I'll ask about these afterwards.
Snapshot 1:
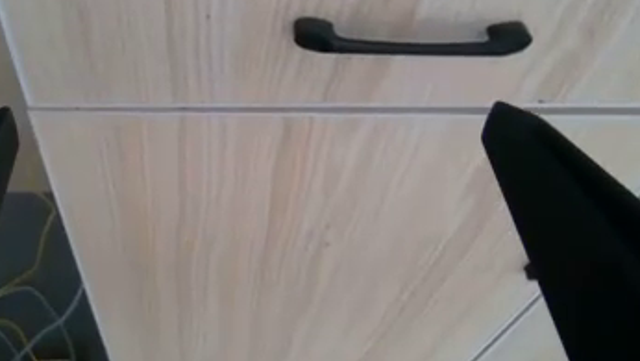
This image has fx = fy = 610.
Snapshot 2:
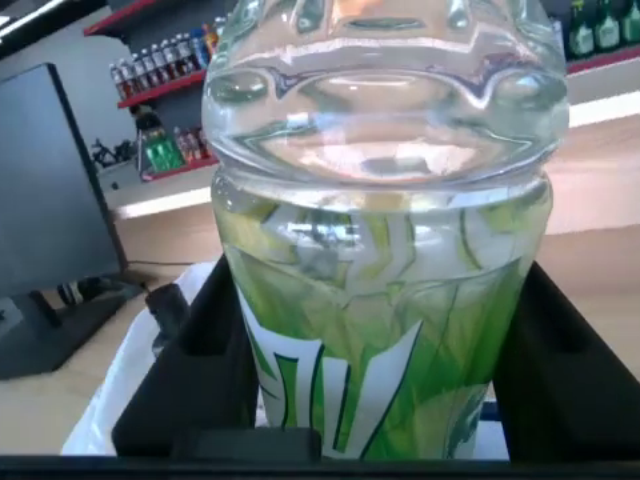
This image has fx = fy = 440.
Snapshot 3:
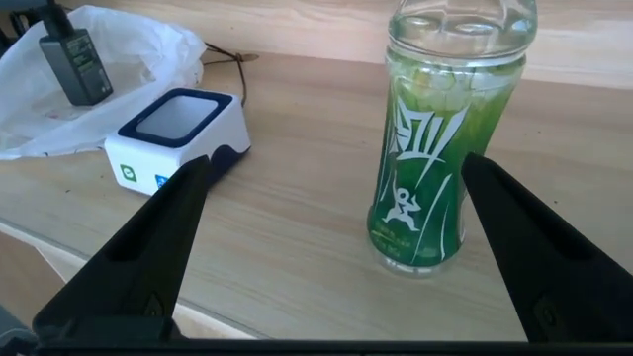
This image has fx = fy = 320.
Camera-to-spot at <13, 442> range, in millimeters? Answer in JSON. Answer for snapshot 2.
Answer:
{"result_mm": 503}
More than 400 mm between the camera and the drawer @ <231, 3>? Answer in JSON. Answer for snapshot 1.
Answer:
{"result": false}
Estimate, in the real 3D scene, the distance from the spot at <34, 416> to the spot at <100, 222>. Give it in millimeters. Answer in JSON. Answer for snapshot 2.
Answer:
{"result_mm": 246}
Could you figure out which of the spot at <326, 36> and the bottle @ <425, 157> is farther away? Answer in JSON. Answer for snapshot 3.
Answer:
{"result": "spot at <326, 36>"}
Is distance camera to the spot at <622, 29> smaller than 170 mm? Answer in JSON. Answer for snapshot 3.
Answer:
{"result": false}
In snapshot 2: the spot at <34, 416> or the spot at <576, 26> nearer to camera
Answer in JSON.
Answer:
{"result": "spot at <34, 416>"}
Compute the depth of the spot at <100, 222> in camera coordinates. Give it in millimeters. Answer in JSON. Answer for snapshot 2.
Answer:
{"result_mm": 577}
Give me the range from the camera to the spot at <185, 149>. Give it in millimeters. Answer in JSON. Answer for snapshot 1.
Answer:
{"result_mm": 389}
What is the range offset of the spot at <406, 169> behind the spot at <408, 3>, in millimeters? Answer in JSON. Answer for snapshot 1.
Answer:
{"result_mm": 151}
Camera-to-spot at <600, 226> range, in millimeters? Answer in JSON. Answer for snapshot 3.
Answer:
{"result_mm": 253}
